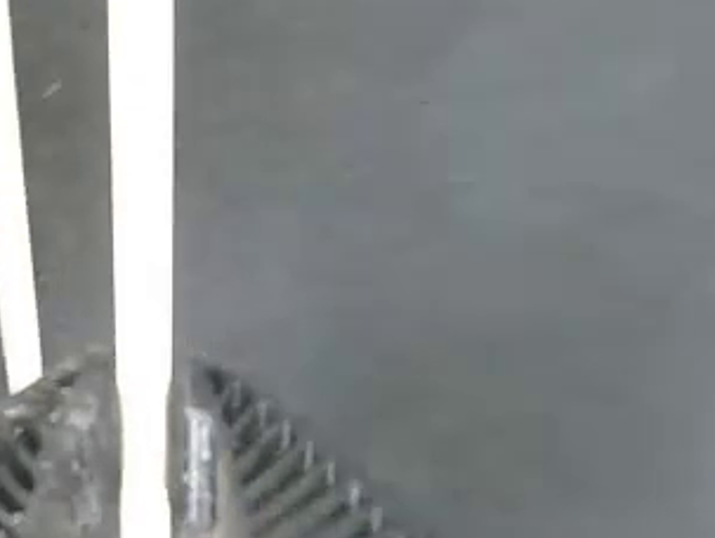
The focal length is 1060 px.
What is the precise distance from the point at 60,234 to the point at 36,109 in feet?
0.088

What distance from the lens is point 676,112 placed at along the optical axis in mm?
256

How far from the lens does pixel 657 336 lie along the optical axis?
0.270m

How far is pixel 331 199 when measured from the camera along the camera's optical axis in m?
0.238

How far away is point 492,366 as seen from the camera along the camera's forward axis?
0.260m

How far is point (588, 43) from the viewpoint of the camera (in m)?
0.245

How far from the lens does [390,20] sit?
0.756 feet

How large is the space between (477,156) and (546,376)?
0.058 metres

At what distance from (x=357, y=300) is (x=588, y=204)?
0.194 ft

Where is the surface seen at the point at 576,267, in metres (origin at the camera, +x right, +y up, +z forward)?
(0.052, 0.000, 0.259)

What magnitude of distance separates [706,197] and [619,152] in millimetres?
26

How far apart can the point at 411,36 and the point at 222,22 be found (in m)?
0.041

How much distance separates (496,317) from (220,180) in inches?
2.94

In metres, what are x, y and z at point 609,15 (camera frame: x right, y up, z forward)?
(0.056, 0.057, 0.245)

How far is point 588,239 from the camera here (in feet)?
0.846

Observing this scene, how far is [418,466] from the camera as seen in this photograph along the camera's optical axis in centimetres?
26.2

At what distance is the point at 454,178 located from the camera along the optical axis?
0.801ft

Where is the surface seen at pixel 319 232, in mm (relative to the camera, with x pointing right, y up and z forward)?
(-8, 8, 239)
